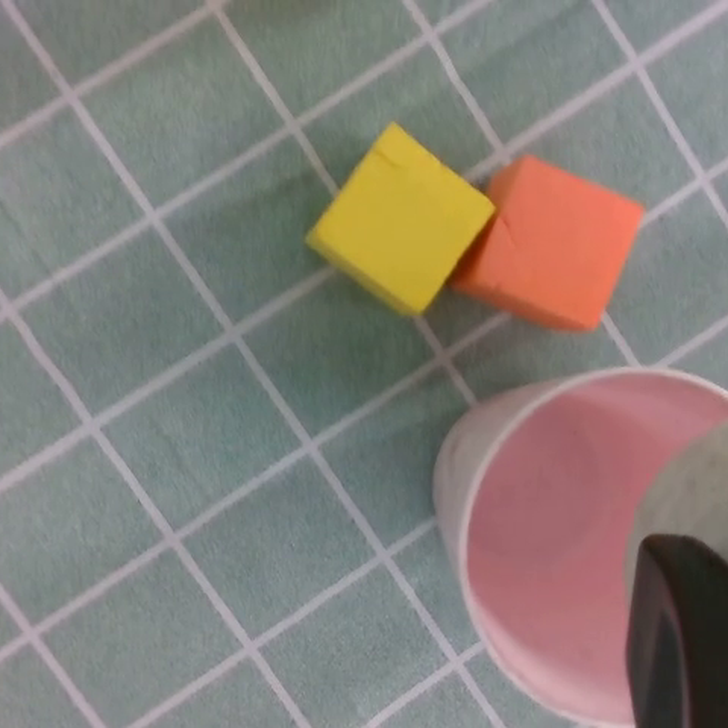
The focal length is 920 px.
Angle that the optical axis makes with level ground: 83 deg
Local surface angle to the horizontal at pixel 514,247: 5 deg
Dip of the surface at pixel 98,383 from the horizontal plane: 0 deg
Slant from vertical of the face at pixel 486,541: 82 deg
